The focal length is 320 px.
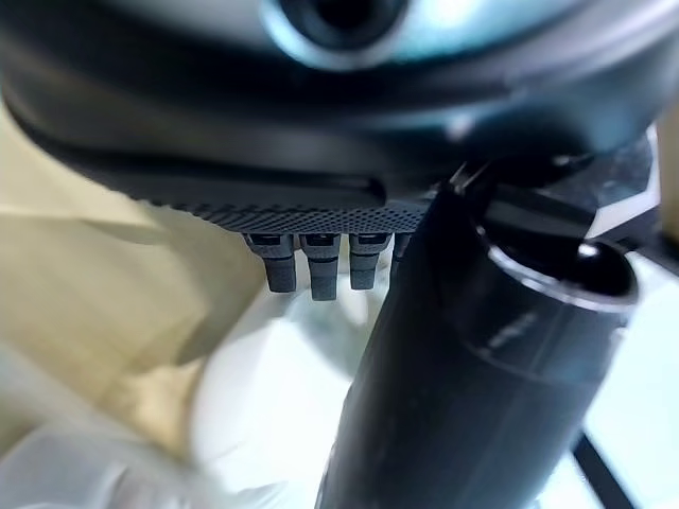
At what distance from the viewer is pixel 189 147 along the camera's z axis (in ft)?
0.18

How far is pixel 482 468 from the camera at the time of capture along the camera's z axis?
64 millimetres

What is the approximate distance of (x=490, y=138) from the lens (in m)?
0.05

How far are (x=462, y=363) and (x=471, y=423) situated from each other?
0.01 m

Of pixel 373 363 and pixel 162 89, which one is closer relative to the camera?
pixel 162 89

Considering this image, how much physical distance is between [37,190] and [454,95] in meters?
0.19

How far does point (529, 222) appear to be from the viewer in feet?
0.18

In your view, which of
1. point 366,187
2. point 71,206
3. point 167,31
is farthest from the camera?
point 71,206

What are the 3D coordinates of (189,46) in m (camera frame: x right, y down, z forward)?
(-0.022, -0.030, 0.043)

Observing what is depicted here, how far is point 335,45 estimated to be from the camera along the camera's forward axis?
0.04 metres

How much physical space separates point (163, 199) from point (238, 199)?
14 millimetres

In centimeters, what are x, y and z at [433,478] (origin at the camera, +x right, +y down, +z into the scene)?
(1.7, 4.3, 6.8)

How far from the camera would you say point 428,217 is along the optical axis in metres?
0.06

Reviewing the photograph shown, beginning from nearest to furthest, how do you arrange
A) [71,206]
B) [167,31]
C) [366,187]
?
[167,31] → [366,187] → [71,206]

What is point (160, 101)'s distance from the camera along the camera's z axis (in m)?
0.05

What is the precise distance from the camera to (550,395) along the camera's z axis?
5.5 cm

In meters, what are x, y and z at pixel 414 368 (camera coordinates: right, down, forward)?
(0.012, 0.019, 0.063)

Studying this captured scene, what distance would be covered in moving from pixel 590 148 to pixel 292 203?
0.182 ft

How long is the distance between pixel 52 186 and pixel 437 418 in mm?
189

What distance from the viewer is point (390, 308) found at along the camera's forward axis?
68 millimetres

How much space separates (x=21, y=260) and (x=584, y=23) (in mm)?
209

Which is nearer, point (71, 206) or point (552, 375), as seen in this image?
point (552, 375)

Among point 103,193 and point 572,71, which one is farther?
point 103,193
